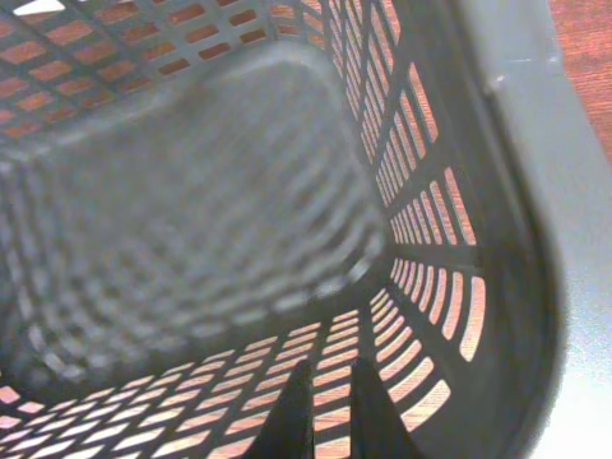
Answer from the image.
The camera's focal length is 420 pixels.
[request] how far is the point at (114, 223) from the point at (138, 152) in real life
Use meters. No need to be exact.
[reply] About 0.07 meters.
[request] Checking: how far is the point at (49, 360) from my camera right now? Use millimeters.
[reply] About 384 millimeters.
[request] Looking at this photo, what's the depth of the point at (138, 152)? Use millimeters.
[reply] About 374 millimeters.
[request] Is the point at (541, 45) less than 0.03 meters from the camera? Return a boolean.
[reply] False
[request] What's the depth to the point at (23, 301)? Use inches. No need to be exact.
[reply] About 15 inches.
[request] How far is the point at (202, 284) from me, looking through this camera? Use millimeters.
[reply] About 361 millimeters.
